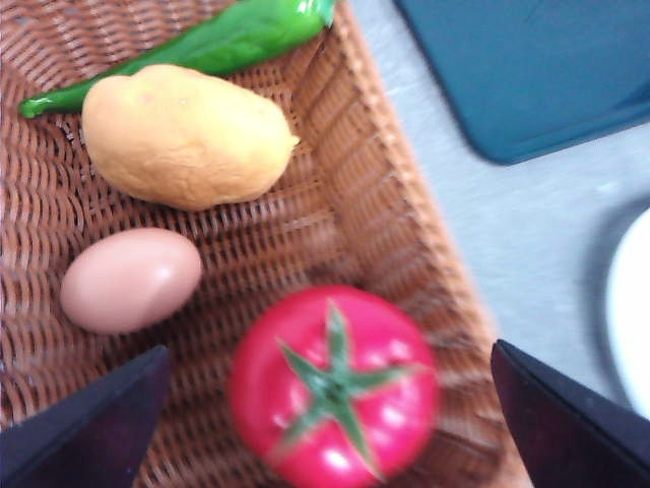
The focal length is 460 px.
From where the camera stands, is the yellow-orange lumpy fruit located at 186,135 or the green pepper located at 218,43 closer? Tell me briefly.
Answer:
The yellow-orange lumpy fruit, by the look of it.
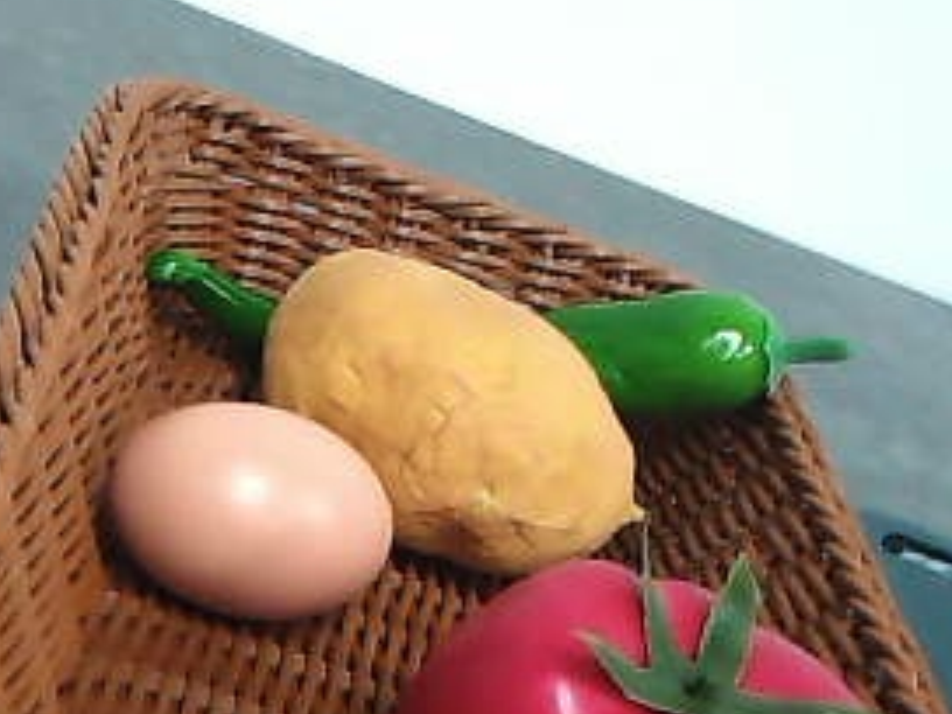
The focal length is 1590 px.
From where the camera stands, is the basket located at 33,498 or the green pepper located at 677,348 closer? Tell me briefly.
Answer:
The basket, by the look of it.
